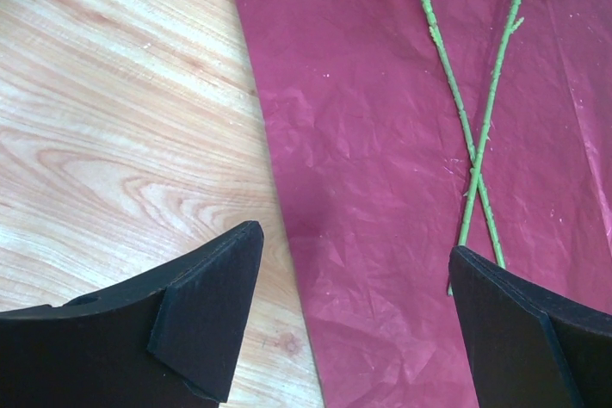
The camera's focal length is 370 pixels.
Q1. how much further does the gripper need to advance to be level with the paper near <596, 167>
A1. Roughly 0.154 metres.

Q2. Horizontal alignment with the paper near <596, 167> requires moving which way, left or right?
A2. My answer: right.

